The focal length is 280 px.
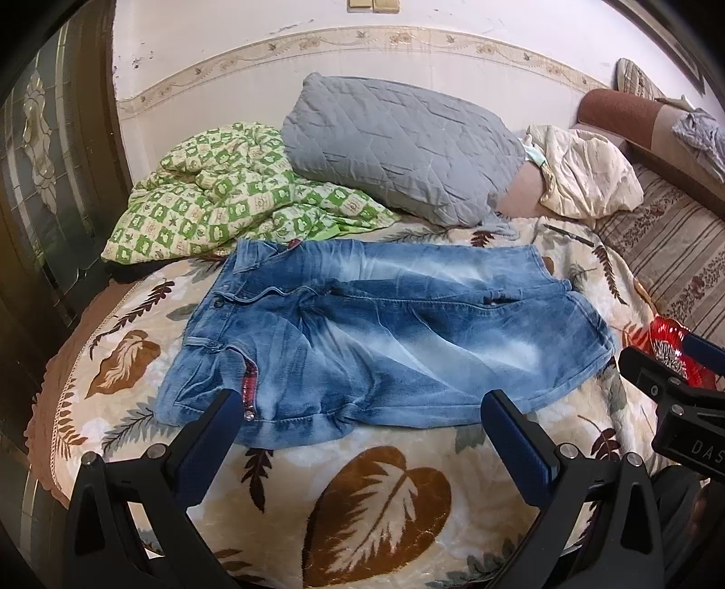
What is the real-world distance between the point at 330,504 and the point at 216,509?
10.6 cm

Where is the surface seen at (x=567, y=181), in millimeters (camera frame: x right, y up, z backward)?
(585, 372, -565)

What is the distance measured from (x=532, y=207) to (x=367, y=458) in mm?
765

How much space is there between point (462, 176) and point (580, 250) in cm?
34.0

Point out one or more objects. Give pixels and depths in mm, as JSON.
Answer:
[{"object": "grey quilted pillow", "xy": [398, 150], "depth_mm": 515}, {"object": "green checked quilt", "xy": [217, 200], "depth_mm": 508}, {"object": "leaf-patterned blanket", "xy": [376, 499], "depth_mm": 196}]

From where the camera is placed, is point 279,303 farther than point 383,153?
No

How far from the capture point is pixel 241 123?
61.0 centimetres

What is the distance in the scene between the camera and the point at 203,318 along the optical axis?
32.7cm

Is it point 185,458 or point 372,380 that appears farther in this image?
point 372,380

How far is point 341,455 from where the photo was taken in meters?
0.227

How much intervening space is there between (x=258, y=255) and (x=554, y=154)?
0.836m

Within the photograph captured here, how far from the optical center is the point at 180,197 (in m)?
0.482

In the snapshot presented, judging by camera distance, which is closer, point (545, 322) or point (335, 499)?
point (335, 499)

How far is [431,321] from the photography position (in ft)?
1.100

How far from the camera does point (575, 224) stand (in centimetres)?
61.3

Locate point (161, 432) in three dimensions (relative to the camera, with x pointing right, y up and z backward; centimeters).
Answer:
(-22.1, -13.3, -22.8)

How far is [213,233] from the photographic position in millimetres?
478

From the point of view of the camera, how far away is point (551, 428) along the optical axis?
8.82 inches
